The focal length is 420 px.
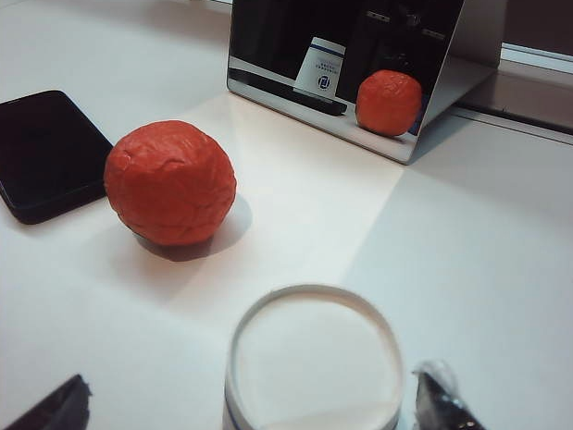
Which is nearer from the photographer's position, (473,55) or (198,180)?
(198,180)

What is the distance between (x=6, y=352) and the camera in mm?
215

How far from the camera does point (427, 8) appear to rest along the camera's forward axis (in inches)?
11.32

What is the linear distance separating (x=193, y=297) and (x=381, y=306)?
10.7 cm

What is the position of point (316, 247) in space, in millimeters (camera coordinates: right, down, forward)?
(19, 21, 269)

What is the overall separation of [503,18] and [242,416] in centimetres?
40.4

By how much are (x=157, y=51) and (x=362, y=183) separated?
0.30 meters

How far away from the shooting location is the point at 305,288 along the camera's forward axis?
143mm

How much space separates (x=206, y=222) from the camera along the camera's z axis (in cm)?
24.5

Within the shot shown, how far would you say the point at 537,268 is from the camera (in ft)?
0.85

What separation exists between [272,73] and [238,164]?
102 millimetres

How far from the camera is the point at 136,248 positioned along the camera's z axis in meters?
0.27

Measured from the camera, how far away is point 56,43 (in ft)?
1.60

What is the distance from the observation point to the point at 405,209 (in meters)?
0.29

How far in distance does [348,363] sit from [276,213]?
0.17 metres

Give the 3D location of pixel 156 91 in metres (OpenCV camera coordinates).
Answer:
(-0.126, -0.120, 0.412)

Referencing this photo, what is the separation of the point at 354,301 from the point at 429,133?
10.49 inches

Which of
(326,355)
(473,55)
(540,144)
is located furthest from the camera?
(473,55)

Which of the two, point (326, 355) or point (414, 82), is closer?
point (326, 355)

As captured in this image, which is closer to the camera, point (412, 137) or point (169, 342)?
point (169, 342)

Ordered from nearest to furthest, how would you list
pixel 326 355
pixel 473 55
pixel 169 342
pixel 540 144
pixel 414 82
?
pixel 326 355 < pixel 169 342 < pixel 414 82 < pixel 540 144 < pixel 473 55

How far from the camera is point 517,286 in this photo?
0.814 feet

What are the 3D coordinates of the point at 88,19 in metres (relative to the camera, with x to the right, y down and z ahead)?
(-0.252, -0.248, 0.542)
